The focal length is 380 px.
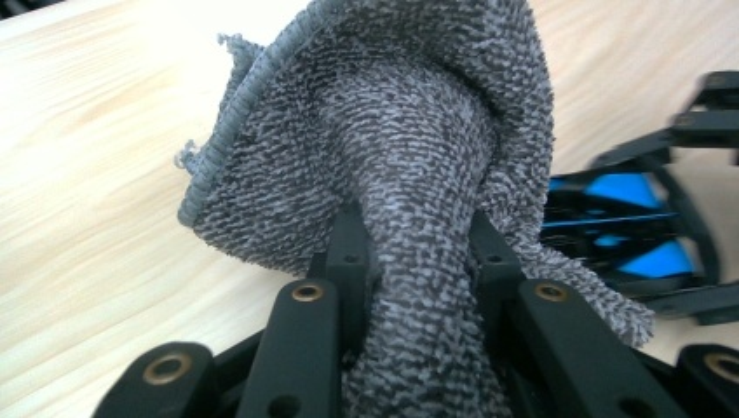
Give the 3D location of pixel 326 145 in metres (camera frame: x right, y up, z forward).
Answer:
(-0.011, 0.016, 0.097)

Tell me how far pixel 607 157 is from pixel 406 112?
0.154 m

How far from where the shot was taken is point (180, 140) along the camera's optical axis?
21.3 centimetres

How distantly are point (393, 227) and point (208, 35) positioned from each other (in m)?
0.242

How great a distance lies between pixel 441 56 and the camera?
0.088 m

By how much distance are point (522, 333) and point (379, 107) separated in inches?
2.20

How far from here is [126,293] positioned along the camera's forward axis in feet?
0.569

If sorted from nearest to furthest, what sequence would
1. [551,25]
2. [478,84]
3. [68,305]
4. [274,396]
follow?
[274,396] → [478,84] → [68,305] → [551,25]

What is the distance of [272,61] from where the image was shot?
86mm

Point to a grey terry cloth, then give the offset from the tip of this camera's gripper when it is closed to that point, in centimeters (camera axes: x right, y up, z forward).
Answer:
(410, 148), offset (-0.1, 2.0, -3.2)

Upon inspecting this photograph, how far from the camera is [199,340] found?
0.546ft

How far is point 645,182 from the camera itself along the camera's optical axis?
182mm

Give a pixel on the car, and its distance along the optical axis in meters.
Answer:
(624, 216), 0.172 meters

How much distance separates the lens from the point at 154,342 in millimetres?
165

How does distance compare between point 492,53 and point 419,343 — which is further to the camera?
point 492,53

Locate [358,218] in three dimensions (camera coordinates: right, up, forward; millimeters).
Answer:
(-3, -2, 87)

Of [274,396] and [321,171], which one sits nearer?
[274,396]

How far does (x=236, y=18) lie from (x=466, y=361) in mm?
274

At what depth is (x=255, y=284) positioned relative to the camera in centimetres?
18.0
